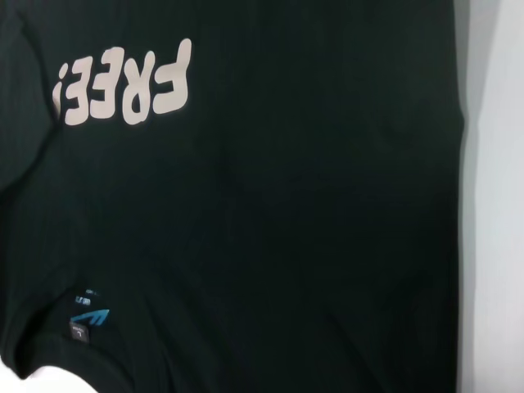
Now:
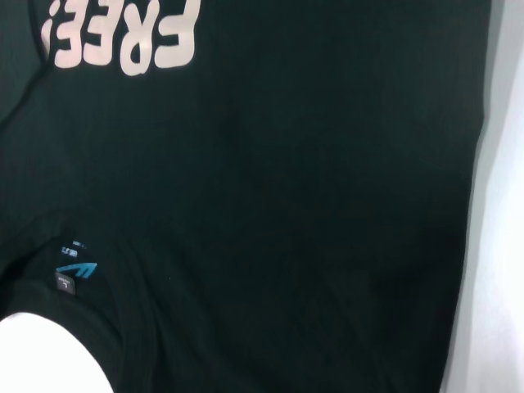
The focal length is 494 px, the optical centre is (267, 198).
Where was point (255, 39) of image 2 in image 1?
[242, 76]
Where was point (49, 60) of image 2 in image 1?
[60, 120]
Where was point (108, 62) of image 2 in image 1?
[112, 115]
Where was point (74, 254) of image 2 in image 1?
[88, 302]
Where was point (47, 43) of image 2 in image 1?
[57, 104]
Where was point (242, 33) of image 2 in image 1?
[230, 71]
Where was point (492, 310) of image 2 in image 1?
[493, 317]
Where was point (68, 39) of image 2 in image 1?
[76, 98]
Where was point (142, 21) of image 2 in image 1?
[140, 73]
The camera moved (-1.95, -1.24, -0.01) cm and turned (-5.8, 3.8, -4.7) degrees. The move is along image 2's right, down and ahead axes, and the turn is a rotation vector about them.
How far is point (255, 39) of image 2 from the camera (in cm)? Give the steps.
Same point in image 1: (242, 76)
Lens distortion: small
Without the rotation = (242, 76) rotated by (5.8, -3.8, 4.7) degrees = (220, 18)
Disparity in x = 220 - 255 = -35 px
Pixels from centre = 220 - 267 = -47 px
Depth = (focal length · move right - pixels from centre · move ahead) / disparity = (494 · (-1.95) - (-47) · (-0.01)) / (-35) = (-963.3 - 0.47) / (-35) = -963.77 / (-35) = 27.5 cm
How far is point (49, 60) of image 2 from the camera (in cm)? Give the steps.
Same point in image 1: (60, 120)
Lens distortion: small
Without the rotation = (60, 120) rotated by (5.8, -3.8, 4.7) degrees = (25, 45)
Disparity in x = 25 - 49 = -24 px
Pixels from centre = 25 - 267 = -242 px
Depth = (focal length · move right - pixels from centre · move ahead) / disparity = (494 · (-1.95) - (-242) · (-0.01)) / (-24) = (-963.3 - 2.42) / (-24) = -965.72 / (-24) = 40.2 cm
